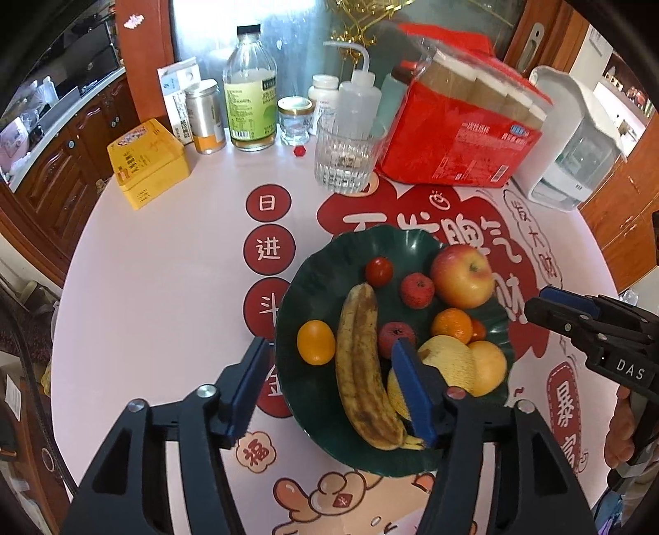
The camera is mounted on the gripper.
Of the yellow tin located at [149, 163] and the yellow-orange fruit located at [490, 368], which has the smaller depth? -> yellow-orange fruit
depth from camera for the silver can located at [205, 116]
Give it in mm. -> 275
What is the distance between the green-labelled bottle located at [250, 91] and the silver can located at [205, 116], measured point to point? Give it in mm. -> 84
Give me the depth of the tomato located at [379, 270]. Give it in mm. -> 235
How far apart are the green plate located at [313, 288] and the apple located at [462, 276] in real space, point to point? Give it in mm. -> 135
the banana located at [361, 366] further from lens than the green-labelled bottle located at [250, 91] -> No
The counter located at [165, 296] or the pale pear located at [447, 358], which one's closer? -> pale pear
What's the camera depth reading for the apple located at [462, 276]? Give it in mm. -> 205
